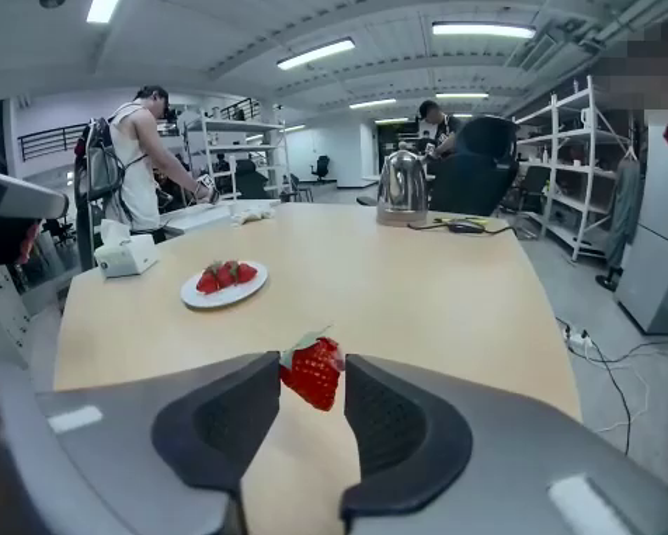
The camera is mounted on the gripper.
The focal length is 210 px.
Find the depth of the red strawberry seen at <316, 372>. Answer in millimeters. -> 107 mm
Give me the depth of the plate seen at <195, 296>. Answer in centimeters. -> 29.9 cm
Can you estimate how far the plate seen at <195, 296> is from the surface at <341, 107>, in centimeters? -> 598.1 cm
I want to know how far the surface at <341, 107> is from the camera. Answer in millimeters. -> 4596 mm
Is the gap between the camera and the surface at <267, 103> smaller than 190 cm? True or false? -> False
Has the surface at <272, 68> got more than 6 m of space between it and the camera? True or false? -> False
